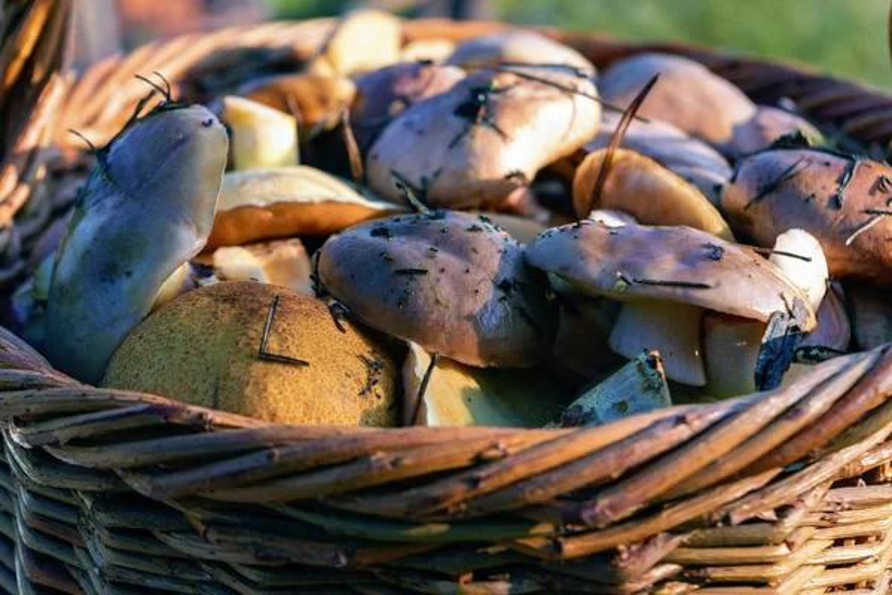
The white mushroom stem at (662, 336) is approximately 22 mm in width.
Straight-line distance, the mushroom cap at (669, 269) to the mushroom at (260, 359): 117 mm.
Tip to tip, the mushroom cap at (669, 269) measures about 79 mm.
